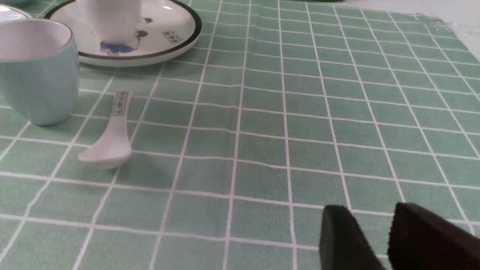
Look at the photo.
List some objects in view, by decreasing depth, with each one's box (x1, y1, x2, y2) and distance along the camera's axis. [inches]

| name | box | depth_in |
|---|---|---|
| white plate | [45, 0, 202, 67] | 18.0 |
| white cup | [76, 0, 142, 45] | 15.3 |
| green checkered tablecloth | [0, 0, 480, 270] | 14.0 |
| white spoon | [78, 91, 132, 170] | 11.0 |
| light blue cup | [0, 19, 79, 126] | 10.1 |

